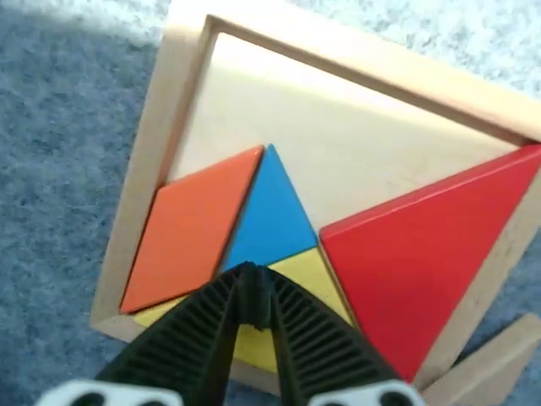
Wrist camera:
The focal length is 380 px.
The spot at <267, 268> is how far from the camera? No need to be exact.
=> approx. 116 mm
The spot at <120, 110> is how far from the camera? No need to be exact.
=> approx. 120 mm
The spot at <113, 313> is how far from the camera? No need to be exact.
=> approx. 132 mm
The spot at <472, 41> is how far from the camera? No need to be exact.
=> approx. 108 mm
